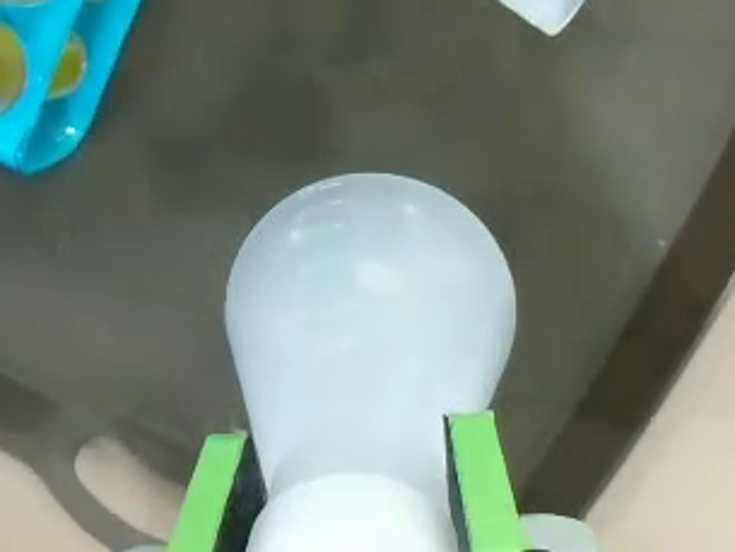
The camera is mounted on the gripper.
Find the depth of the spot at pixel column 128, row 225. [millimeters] 317 millimeters
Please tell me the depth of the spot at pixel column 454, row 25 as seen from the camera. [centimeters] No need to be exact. 29 centimeters
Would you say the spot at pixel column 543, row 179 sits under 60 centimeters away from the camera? yes
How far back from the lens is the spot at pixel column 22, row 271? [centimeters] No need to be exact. 33 centimeters
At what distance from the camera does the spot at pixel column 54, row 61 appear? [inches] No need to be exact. 9 inches
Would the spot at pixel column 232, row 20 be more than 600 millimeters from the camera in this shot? no
